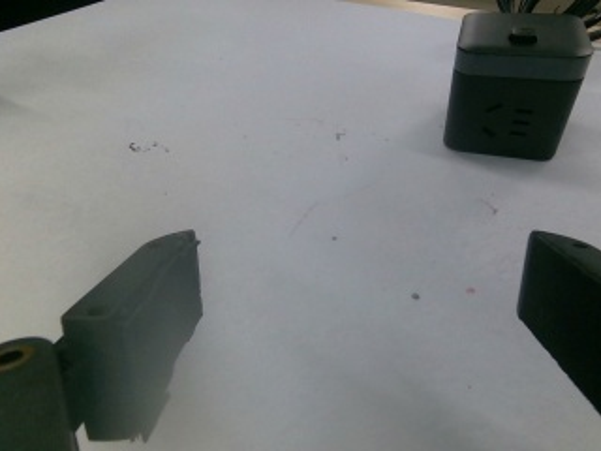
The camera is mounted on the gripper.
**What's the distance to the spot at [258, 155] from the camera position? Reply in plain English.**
In this image, the depth of the spot at [258, 155] is roughly 24.3 cm.

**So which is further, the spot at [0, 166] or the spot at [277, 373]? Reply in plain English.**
In this photo, of the spot at [0, 166] and the spot at [277, 373], the more distant one is the spot at [0, 166].

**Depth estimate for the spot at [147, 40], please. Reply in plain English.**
The camera is separated from the spot at [147, 40] by 41.3 cm.

